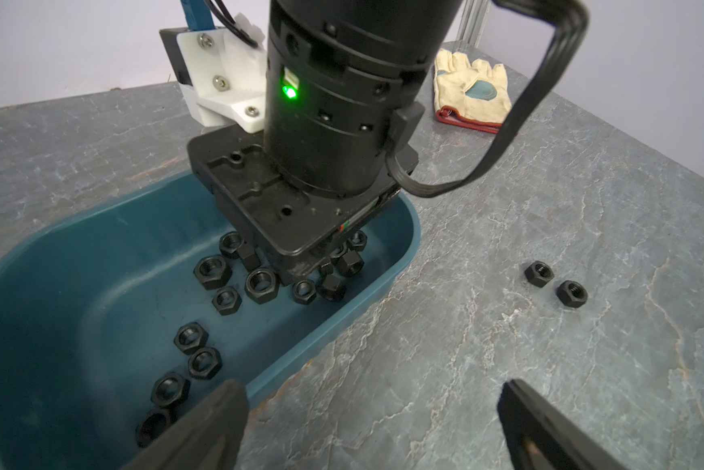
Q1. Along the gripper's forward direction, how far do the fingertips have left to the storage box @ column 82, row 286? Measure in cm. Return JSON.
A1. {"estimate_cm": 9.6}

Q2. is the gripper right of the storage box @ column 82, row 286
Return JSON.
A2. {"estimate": true}

